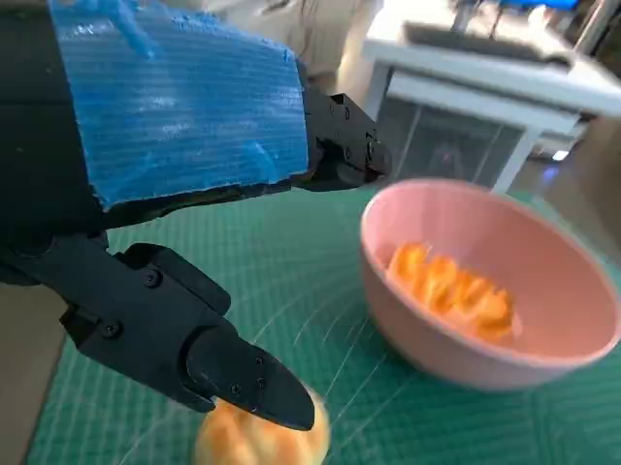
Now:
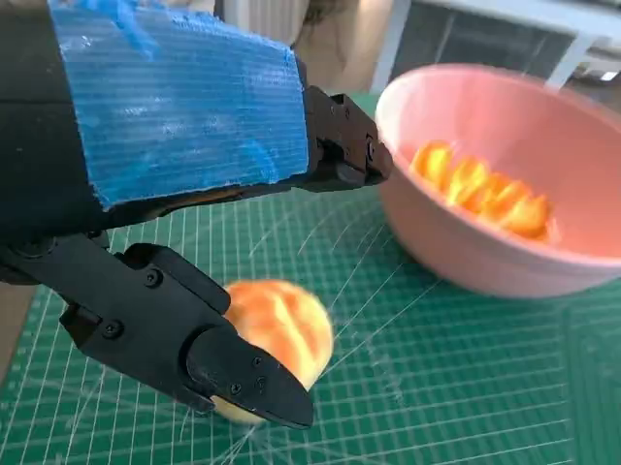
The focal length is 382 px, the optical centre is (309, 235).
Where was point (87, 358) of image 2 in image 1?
[99, 458]
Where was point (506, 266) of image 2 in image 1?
[475, 365]
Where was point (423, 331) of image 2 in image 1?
[408, 421]
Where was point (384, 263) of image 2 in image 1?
[371, 354]
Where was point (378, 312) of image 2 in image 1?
[368, 402]
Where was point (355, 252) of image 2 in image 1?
[344, 344]
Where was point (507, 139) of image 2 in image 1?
[472, 238]
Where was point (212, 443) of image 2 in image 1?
out of view
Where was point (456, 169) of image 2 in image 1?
[430, 265]
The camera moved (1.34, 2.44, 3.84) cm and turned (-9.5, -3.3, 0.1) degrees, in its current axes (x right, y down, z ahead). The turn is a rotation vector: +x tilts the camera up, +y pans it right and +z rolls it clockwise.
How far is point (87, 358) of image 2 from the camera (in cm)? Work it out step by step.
In image 1: (99, 458)
Lens distortion: small
Corrected for the turn = (99, 458) rotated by (9.5, 3.3, -0.1) degrees = (141, 375)
Disparity in x = 141 - 87 = 54 px
Pixels from centre = 141 - 309 = -168 px
Depth = (focal length × move right - pixels from centre × move ahead) / disparity = (382 × 1.34 - (-168) × 3.84) / 54 = (511.88 - (-645.12)) / 54 = 1157 / 54 = 21.4 cm
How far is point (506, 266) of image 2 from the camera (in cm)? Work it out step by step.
In image 1: (475, 365)
Lens distortion: small
Corrected for the turn = (475, 365) rotated by (9.5, 3.3, -0.1) degrees = (494, 300)
Disparity in y = 300 - 266 = 34 px
Pixels from centre = 300 - 235 = 65 px
Depth = (focal length × move down - pixels from centre × move ahead) / disparity = (382 × 2.44 - 65 × 3.84) / 34 = (932.08 - 249.6) / 34 = 682.48 / 34 = 20.1 cm
